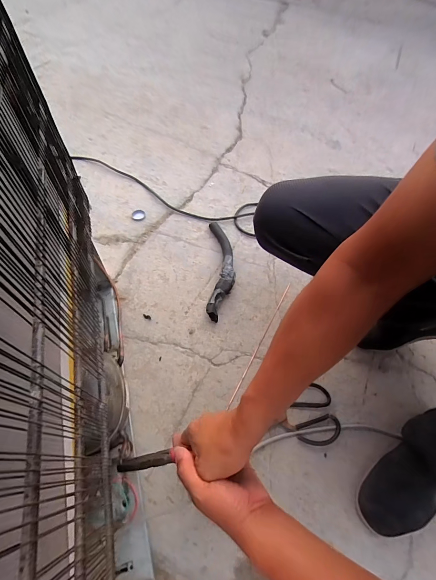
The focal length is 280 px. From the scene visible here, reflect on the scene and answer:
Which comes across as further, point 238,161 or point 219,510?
point 238,161

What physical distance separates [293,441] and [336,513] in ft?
0.418

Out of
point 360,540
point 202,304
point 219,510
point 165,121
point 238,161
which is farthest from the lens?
point 165,121

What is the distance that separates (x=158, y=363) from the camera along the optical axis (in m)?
0.603

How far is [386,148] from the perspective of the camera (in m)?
1.119

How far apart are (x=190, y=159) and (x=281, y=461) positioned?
92.8cm

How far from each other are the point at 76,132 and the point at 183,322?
85.4 centimetres

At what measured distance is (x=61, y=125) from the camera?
1010 millimetres

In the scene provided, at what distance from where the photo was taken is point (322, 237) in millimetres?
436

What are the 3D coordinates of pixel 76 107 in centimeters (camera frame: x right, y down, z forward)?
(-56.4, -72.5, 112.1)

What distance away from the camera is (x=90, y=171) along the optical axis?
3.030 feet

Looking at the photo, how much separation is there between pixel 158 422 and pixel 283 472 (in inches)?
9.81

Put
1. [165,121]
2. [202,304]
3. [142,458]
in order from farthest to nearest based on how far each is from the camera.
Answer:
[165,121], [202,304], [142,458]

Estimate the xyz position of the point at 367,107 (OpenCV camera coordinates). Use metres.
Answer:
(0.669, -0.818, 1.287)

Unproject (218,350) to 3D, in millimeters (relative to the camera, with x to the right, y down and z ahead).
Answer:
(2, 138, 624)

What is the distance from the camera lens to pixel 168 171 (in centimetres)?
93.9

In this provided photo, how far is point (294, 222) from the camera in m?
0.443

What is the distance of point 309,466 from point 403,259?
1.451 feet

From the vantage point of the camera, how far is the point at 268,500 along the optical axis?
349 mm

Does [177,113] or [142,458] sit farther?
[177,113]

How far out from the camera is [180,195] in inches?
34.71

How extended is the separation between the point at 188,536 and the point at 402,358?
1.850 ft

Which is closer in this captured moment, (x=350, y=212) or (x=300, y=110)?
(x=350, y=212)
